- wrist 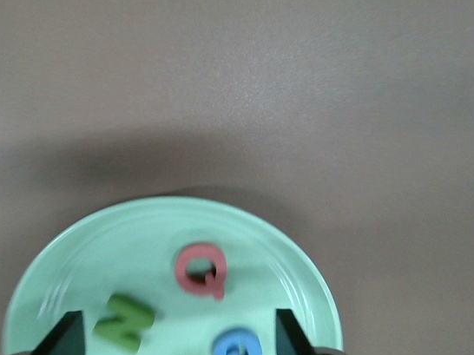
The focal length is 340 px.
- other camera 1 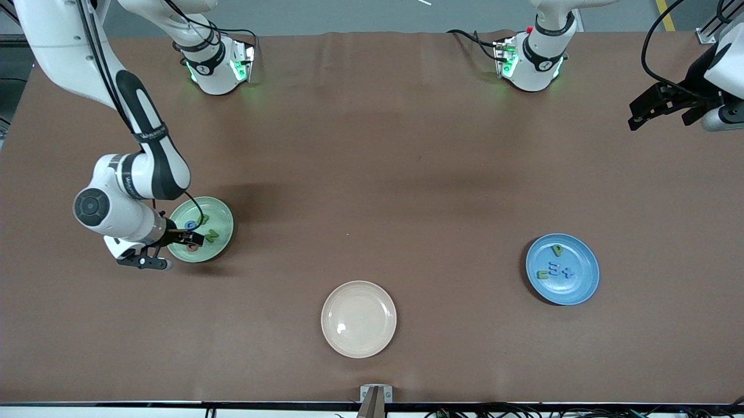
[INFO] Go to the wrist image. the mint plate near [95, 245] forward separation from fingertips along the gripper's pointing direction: 4.3 cm
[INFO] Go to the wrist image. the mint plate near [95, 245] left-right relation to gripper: Left
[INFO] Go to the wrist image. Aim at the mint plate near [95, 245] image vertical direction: Up
